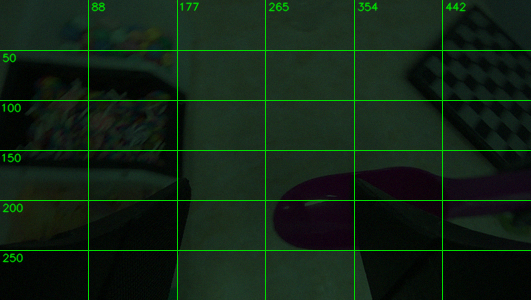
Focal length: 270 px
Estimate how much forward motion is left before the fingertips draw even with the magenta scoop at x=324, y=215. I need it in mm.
10 millimetres
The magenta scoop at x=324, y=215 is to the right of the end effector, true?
Yes
